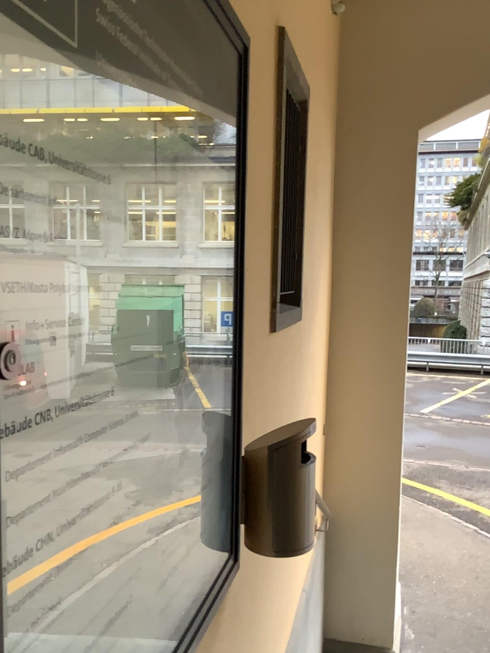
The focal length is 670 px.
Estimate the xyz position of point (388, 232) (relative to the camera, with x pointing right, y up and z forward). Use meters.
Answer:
(0.85, 0.55, 3.97)

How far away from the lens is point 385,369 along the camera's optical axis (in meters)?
4.01

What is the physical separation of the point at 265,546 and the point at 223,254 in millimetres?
752

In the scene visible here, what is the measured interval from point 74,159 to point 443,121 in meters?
3.54

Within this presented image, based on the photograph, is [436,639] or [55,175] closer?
[55,175]

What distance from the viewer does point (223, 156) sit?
128cm

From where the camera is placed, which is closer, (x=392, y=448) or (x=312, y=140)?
(x=312, y=140)

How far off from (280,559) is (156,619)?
140cm

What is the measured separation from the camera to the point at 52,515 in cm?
68

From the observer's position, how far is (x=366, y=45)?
392 centimetres

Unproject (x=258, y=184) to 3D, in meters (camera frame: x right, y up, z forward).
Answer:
(0.04, 0.39, 1.86)

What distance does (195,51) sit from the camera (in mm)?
1165

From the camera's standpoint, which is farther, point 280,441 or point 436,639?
point 436,639

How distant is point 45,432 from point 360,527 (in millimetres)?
3698

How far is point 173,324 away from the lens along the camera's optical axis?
3.46 ft

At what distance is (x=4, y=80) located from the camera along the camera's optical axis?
0.58 metres

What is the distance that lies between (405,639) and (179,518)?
13.4ft

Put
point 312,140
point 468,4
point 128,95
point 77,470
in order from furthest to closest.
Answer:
point 468,4
point 312,140
point 128,95
point 77,470

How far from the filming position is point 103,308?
0.80 m

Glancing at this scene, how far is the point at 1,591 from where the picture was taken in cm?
56

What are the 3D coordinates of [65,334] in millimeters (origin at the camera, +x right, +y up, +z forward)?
(-189, -8, 708)

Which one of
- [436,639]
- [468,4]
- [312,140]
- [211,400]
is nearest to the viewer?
[211,400]

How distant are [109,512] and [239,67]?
0.87 metres
